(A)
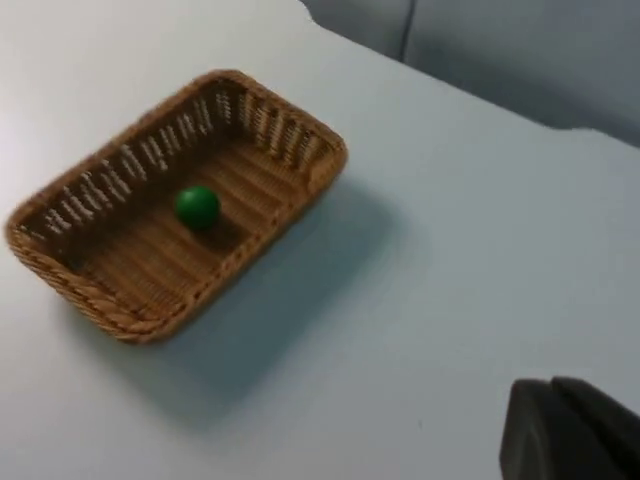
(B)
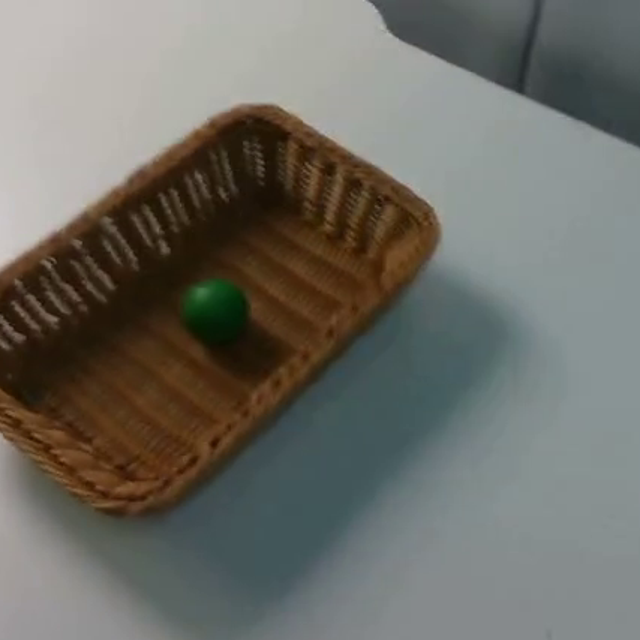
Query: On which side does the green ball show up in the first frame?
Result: left
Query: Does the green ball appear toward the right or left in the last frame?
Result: left
